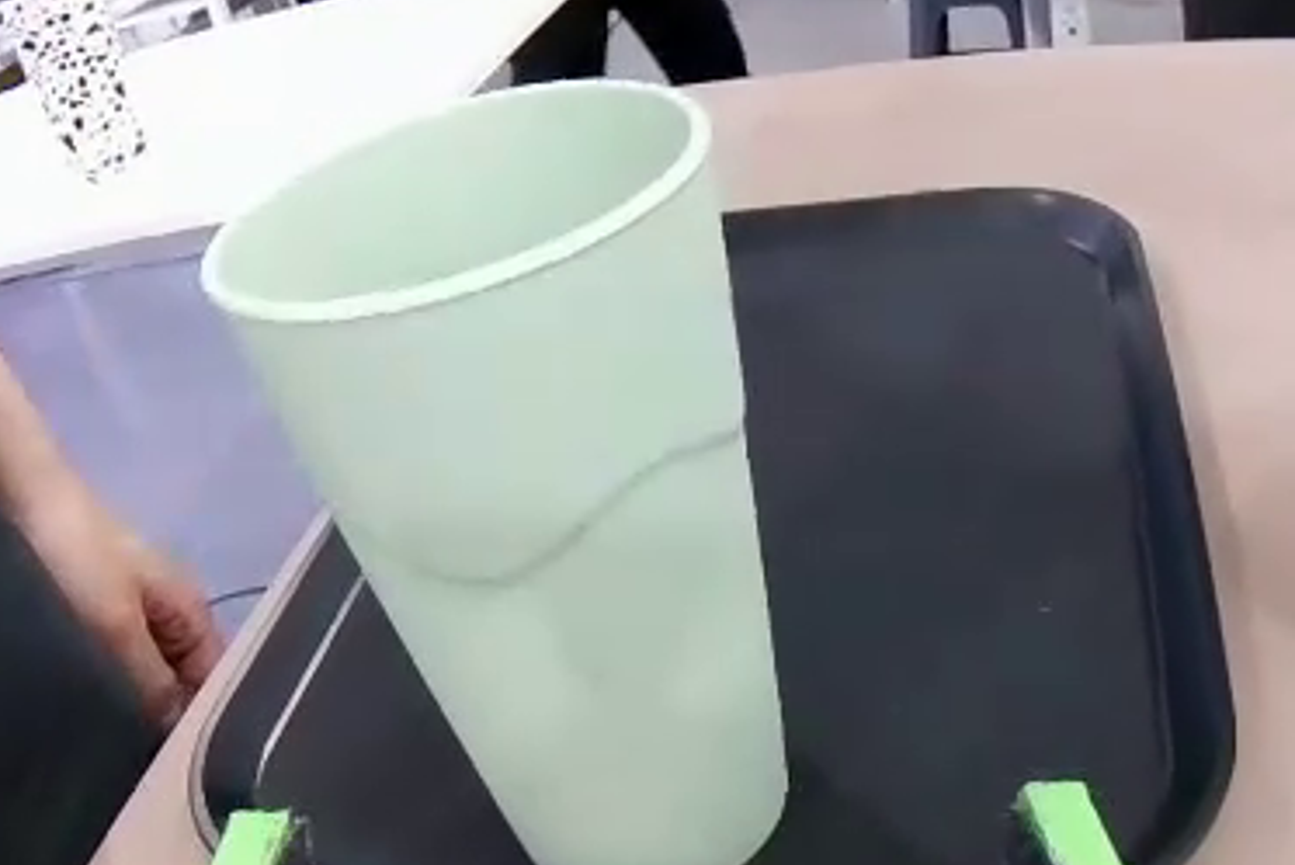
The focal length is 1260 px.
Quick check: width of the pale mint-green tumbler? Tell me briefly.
About 7.1 cm.
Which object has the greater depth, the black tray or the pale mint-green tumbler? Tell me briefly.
The black tray is deeper.
